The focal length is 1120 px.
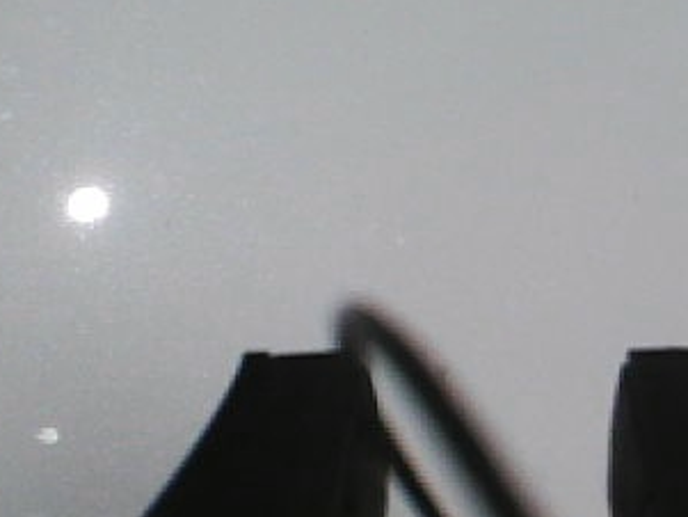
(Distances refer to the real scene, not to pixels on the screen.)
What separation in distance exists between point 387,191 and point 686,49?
0.148 metres

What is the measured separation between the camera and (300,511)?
0.291 ft

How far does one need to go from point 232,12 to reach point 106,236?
110mm

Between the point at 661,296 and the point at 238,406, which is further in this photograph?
the point at 661,296

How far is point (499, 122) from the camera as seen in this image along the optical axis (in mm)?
431

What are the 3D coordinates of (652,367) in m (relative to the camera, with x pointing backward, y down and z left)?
(-0.109, 0.011, -0.030)

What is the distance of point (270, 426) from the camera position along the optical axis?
0.331 ft

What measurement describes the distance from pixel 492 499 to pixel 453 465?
0.052ft

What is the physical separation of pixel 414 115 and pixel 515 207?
54 millimetres

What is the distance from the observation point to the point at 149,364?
37.7 cm

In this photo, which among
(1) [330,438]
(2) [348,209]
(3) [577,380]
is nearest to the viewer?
(1) [330,438]

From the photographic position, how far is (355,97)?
43.3 centimetres

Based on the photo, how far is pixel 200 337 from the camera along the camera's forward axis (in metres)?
0.382

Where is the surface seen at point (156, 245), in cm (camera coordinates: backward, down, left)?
(-39.7, -0.5, 6.4)

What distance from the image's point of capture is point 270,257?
39.7 cm

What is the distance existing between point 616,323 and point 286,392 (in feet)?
0.987

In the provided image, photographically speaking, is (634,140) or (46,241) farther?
(634,140)

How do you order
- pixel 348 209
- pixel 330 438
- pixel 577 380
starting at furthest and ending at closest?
pixel 348 209 > pixel 577 380 > pixel 330 438

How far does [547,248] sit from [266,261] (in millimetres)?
100

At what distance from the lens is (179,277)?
1.286 feet

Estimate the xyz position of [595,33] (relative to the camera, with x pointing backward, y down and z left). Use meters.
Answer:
(-0.456, -0.093, -0.104)

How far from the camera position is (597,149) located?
0.427 m

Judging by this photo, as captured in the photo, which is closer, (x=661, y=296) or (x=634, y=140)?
(x=661, y=296)
